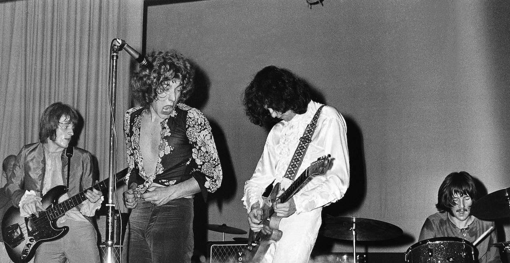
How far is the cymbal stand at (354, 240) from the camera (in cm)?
425.8
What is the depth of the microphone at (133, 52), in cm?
251.6
